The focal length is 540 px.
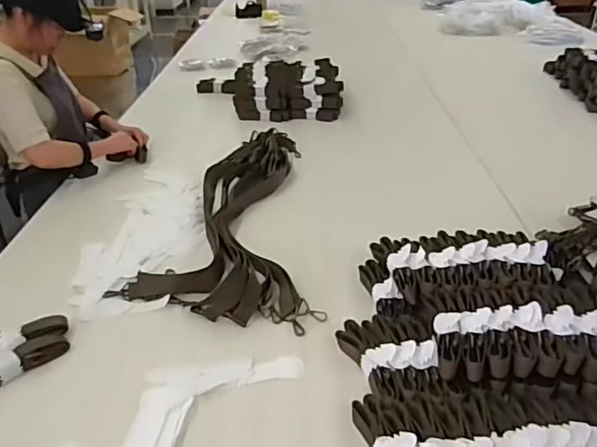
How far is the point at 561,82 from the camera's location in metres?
2.387

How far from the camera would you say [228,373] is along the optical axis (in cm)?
92.7

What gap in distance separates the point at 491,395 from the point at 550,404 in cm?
8.7

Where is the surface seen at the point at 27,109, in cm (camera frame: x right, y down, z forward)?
(-73.8, -31.0, 146.2)

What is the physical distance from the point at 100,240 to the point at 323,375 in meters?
0.672

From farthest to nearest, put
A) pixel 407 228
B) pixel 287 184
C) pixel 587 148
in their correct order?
pixel 587 148, pixel 287 184, pixel 407 228

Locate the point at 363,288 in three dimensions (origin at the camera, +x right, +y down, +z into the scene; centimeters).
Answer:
(13.2, 13.3, 109.9)

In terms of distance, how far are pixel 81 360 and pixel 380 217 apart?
0.767m

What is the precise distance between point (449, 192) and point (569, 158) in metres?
0.531

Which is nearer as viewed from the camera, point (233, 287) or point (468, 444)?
point (468, 444)

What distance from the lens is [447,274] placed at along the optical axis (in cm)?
103.8

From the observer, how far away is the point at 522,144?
1.866 m

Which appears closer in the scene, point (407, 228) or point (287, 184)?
point (407, 228)

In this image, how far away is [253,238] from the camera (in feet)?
4.301

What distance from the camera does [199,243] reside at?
129.1 cm

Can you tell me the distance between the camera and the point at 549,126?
201.7 cm

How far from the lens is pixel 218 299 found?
41.38 inches

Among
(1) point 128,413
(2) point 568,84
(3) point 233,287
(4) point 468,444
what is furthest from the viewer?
(2) point 568,84

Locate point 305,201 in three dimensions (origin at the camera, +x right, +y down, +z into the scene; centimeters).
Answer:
(1.8, -6.0, 148.3)

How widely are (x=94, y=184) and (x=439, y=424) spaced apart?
1.178m

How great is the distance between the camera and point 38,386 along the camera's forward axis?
91.3 centimetres

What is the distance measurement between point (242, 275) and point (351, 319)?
0.240m

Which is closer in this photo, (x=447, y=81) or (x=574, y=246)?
(x=574, y=246)
